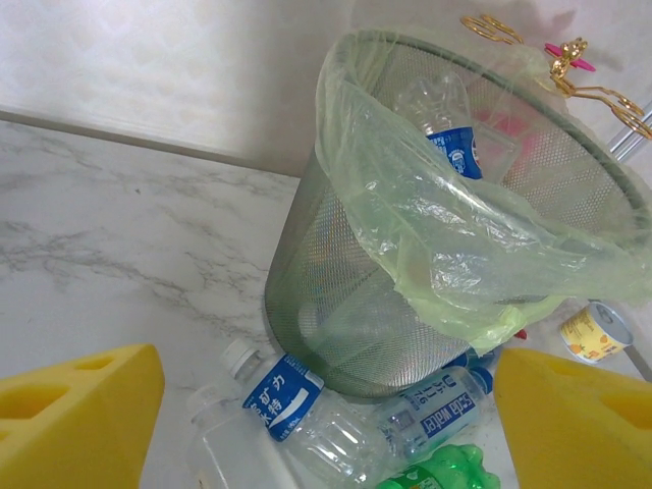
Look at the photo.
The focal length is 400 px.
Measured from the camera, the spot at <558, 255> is 0.198 m away.
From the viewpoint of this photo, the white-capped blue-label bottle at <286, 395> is 0.329 m away.
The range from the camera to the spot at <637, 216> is 0.283 m.
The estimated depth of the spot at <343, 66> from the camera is 0.253 m.
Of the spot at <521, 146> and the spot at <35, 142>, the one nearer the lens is the spot at <521, 146>.
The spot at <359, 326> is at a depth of 0.316 m.
